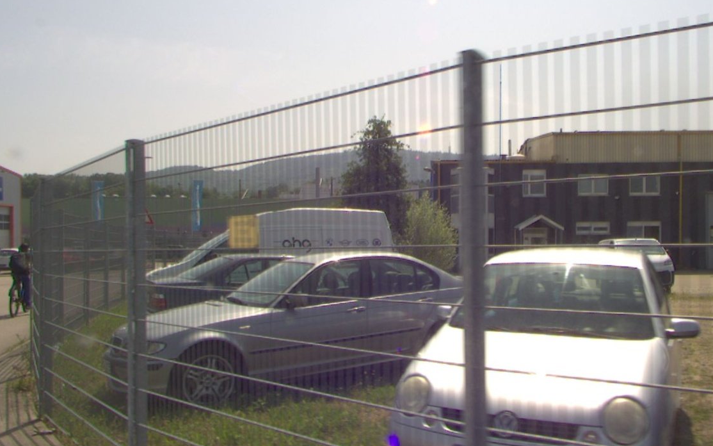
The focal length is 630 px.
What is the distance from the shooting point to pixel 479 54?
207 centimetres

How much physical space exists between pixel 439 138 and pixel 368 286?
2.04ft

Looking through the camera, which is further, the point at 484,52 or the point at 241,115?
the point at 241,115

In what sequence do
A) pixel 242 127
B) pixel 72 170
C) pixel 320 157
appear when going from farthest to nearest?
pixel 72 170 > pixel 242 127 > pixel 320 157

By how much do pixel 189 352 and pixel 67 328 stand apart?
1.05 metres

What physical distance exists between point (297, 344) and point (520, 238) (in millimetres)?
4490

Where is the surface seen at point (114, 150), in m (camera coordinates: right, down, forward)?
(-1.54, -0.44, 4.17)

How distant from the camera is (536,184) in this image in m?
2.01

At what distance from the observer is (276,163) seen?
114 inches

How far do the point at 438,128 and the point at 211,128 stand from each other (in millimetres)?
1465

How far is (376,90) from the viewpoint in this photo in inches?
94.4

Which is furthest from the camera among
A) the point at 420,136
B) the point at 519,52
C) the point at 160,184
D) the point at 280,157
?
the point at 160,184

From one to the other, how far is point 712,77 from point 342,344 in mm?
5162

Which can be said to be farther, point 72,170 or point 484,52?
point 72,170

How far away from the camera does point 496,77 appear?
2.07 meters

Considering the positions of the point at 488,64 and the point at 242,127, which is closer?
the point at 488,64

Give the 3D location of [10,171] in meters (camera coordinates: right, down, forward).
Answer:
(-32.11, -4.56, 61.45)

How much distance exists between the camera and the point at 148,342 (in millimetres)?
3775

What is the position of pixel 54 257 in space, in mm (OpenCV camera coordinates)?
(-2548, 291, 5541)

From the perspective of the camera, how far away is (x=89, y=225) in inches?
186

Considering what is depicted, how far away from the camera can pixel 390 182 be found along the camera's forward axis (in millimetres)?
41204

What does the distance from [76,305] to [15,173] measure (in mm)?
64862

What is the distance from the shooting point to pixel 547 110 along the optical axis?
1.95 metres
